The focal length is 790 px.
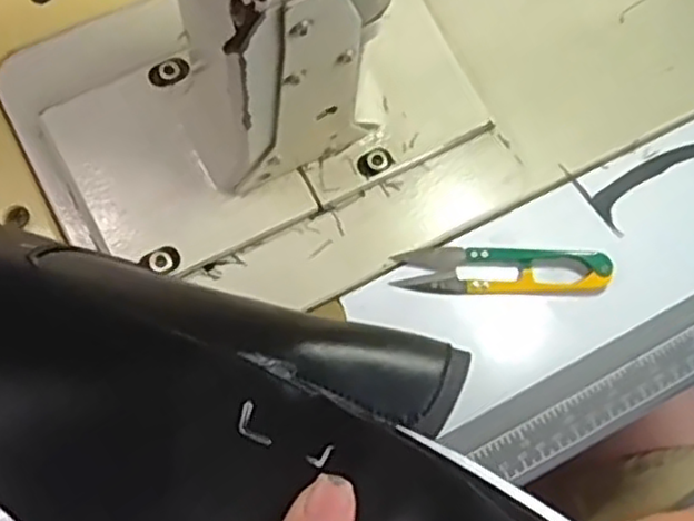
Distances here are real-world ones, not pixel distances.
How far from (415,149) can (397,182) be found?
19 millimetres

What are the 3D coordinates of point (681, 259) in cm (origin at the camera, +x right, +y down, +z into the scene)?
(16.7, 0.0, 38.9)

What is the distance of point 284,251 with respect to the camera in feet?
1.246

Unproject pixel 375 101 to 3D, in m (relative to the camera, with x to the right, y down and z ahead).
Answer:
(0.014, -0.078, 0.387)

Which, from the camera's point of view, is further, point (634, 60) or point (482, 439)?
point (634, 60)

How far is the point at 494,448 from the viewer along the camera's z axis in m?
0.361

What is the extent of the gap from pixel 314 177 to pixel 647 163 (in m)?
0.175

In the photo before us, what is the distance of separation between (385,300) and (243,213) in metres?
0.079

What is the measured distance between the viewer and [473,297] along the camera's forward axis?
14.86 inches

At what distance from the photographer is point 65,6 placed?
406 millimetres

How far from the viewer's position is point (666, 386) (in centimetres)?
38.5

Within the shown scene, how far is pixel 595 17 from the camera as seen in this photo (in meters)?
0.425

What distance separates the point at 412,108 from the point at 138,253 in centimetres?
15.0

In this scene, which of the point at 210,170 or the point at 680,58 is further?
the point at 680,58

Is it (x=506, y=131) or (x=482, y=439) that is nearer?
(x=482, y=439)

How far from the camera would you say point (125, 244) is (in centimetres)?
36.7

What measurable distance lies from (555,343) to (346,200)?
122mm

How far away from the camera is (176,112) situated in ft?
1.243

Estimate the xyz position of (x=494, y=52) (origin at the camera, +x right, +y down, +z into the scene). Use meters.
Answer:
(0.078, -0.110, 0.416)

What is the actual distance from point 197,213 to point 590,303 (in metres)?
0.192

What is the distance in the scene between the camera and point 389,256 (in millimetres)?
384
